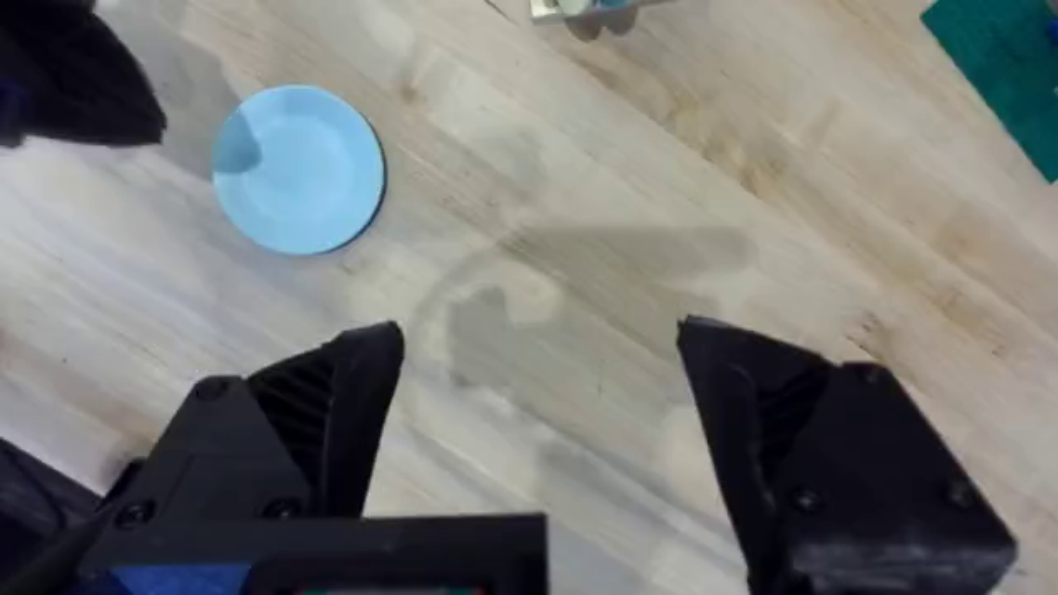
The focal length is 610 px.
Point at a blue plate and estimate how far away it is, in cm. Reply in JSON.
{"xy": [298, 169], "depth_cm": 41.8}
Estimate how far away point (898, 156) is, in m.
0.44
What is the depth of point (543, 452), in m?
0.45
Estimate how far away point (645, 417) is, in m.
0.45
